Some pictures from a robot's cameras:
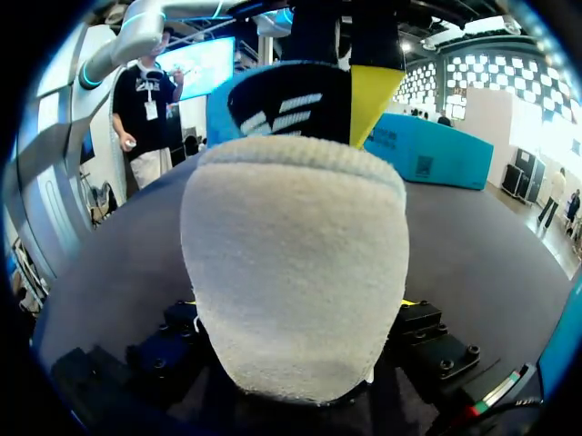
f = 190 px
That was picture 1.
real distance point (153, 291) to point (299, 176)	184 millimetres
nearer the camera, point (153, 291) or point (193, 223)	point (193, 223)
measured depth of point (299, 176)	41 millimetres
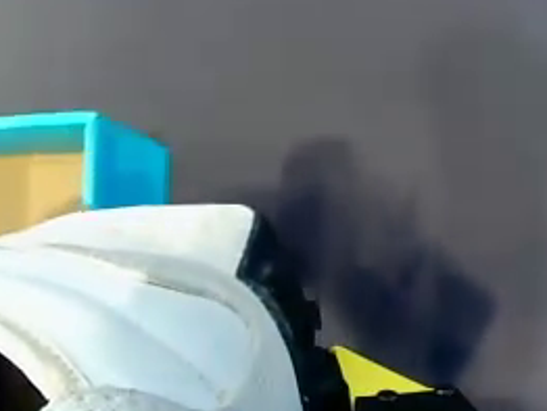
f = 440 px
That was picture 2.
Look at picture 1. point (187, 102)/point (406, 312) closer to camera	point (406, 312)
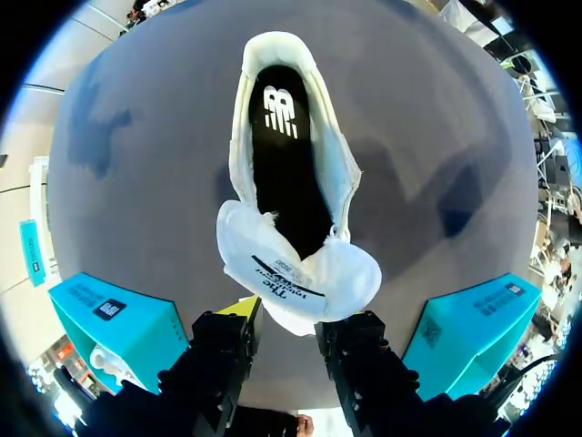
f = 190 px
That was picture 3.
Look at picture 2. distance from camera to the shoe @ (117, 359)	62 millimetres
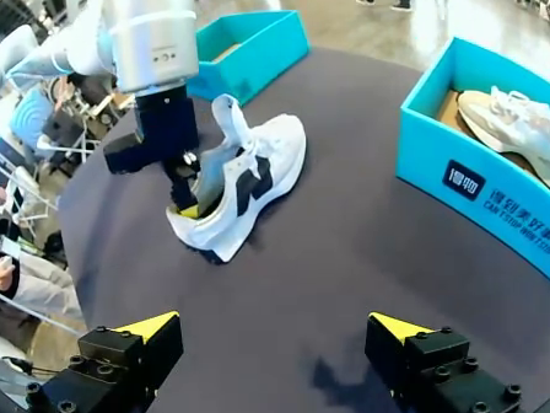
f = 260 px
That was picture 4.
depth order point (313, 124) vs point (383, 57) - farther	point (383, 57)
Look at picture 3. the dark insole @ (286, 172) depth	176 millimetres
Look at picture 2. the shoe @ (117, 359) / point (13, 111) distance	473 millimetres
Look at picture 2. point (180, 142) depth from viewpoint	408 millimetres
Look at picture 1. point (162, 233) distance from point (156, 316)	133 millimetres
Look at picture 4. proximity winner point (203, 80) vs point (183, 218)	point (183, 218)
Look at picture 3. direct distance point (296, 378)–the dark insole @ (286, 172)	347 millimetres
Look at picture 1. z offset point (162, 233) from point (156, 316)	96 millimetres
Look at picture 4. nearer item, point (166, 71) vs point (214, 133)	point (166, 71)
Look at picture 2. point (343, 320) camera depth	390 millimetres
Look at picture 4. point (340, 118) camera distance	488 millimetres
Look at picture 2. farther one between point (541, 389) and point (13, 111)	point (13, 111)
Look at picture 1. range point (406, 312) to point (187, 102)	4270 millimetres
